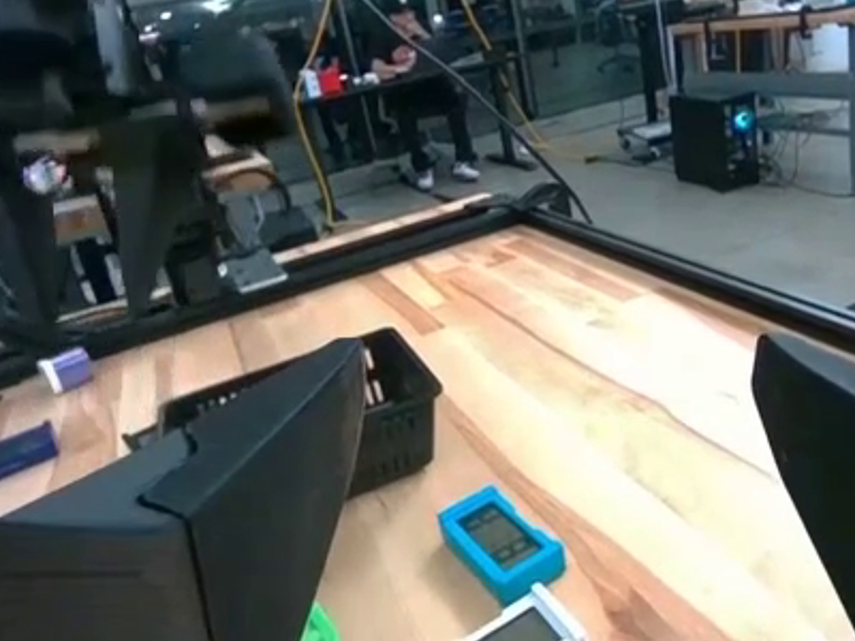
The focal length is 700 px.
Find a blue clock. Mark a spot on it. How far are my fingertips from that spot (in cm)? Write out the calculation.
Where the fingertips would meet: pixel (579, 376), depth ≈ 10.9 cm
Blue clock: pixel (511, 556), depth ≈ 32.2 cm
Ahead = object depth - fingertip depth = 32.2 - 10.9 = 21.3 cm
Right of the fingertips ≈ -1.0 cm
Down from the fingertips ≈ 12.0 cm
Total distance = √(ahead² + right² + down²) = √(21.3² + (-1.0)² + 12.0²) = 24.5 cm
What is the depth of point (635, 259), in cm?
66.4
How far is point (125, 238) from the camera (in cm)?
27.3
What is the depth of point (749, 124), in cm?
347.2
